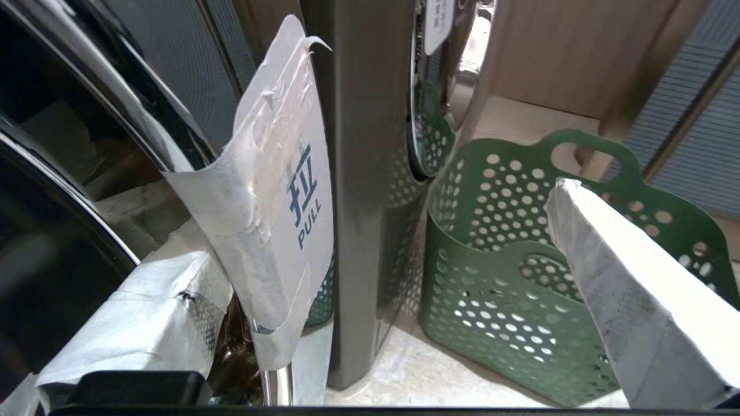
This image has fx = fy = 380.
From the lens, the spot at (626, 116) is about 31.5 inches away.
